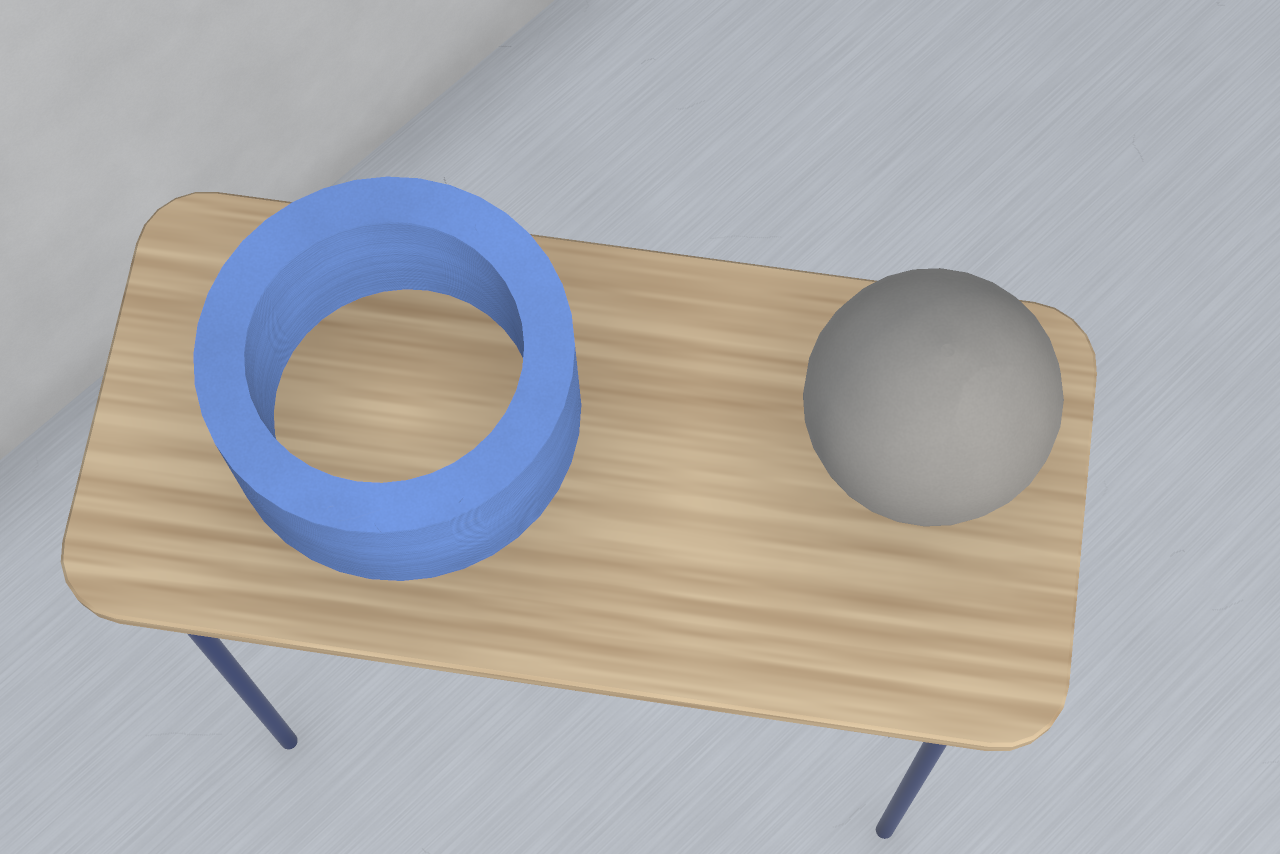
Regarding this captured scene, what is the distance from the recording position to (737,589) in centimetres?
62.3

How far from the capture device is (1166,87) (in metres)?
0.939

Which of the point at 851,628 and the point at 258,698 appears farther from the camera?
the point at 258,698

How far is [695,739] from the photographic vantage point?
84.8 cm

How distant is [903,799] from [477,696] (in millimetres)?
184

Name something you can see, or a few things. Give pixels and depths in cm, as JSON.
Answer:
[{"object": "ball", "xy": [933, 397], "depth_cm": 56.9}]

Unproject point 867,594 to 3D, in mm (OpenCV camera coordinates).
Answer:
(64, 47, 622)

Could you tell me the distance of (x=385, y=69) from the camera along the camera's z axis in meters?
0.888

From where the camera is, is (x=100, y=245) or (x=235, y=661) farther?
(x=100, y=245)

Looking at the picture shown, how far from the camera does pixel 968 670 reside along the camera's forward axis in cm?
61.5

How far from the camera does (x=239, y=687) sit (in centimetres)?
74.7

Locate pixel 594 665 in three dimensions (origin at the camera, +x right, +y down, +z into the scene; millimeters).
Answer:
(-13, 67, 617)

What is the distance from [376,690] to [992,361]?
1.194 feet

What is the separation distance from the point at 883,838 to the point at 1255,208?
12.16 inches

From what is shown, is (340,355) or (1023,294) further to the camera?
(1023,294)

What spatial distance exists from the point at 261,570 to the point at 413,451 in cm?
5.5

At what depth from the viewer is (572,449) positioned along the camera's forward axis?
0.631m

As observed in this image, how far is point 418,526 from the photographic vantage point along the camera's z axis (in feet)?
1.904
